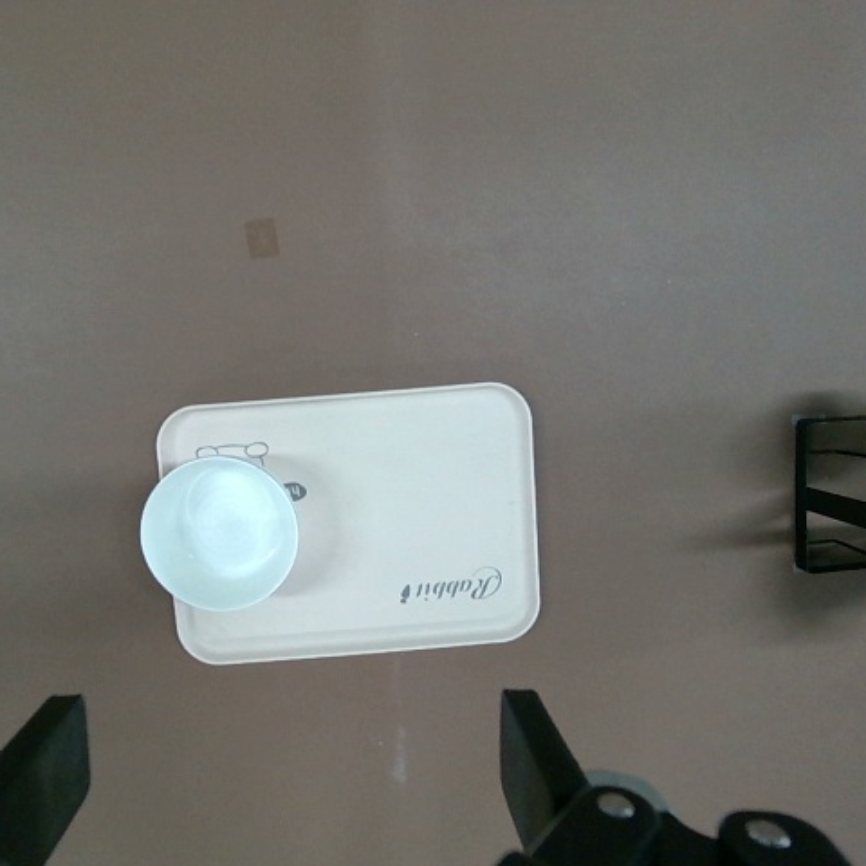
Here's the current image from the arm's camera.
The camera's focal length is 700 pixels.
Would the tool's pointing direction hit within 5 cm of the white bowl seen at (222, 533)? no
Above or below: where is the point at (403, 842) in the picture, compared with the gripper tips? below
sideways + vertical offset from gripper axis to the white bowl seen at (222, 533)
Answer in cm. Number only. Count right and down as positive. -8.7, 4.8
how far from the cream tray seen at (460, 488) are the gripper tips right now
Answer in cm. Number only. 43.1
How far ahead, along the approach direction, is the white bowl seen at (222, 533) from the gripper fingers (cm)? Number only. 40.2
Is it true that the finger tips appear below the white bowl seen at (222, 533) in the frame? yes
